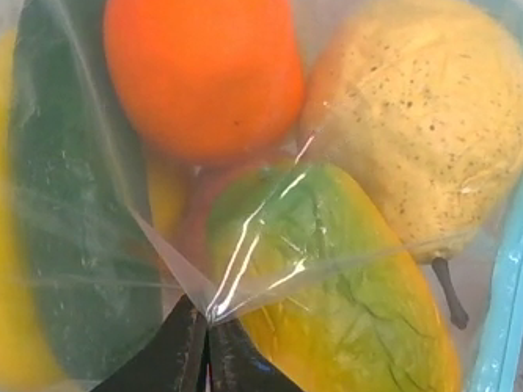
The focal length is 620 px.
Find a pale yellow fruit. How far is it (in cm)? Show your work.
Position in the image: (437, 113)
Endpoints: (348, 25), (510, 195)
Size in the image = √((510 − 348)² + (195 − 25)²) = 235 px
Actual size ≈ 6.9 cm
Depth = focal length × actual size / size in the image = 620 × 6.9 / 235 = 18.2 cm
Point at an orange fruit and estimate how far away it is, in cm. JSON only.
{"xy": [201, 35], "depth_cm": 16.5}
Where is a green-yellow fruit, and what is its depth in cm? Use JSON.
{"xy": [343, 286], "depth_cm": 15.2}
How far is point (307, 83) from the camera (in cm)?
18.4
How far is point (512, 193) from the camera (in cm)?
18.5
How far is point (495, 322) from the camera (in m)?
0.184
